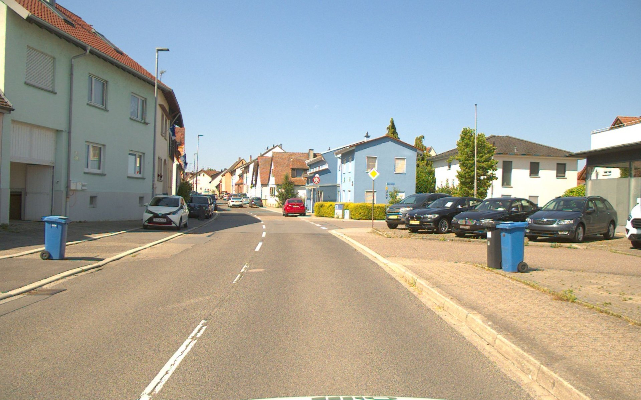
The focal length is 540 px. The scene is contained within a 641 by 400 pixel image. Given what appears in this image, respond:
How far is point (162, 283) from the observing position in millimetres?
9641

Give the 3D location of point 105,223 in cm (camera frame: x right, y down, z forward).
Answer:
(-974, 113, 2382)

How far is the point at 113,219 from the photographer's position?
25962 mm

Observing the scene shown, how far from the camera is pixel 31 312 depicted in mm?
7280

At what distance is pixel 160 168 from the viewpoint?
3321cm

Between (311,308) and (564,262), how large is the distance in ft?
23.8

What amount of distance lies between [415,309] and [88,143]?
20656mm

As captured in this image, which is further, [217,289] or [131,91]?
[131,91]

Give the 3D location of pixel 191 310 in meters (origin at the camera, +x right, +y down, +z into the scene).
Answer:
(-1.83, 1.47, 7.33)

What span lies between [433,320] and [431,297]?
1.68 meters

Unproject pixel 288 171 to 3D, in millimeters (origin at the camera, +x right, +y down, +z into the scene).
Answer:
(-5433, -3539, 77939)

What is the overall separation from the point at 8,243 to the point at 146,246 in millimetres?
3603

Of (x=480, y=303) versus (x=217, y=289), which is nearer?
(x=480, y=303)

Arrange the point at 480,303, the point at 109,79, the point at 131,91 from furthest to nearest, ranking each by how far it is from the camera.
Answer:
1. the point at 131,91
2. the point at 109,79
3. the point at 480,303

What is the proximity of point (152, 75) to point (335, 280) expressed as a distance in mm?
24665

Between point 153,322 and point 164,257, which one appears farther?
point 164,257

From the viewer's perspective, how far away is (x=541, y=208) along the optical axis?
19054 millimetres

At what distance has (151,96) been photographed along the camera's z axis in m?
30.1

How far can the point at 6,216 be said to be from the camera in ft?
60.7

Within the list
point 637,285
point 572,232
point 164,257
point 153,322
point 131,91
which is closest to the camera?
point 153,322

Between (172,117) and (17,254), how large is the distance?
2695cm

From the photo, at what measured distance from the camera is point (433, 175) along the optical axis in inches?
2192

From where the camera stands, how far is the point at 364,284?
960 cm
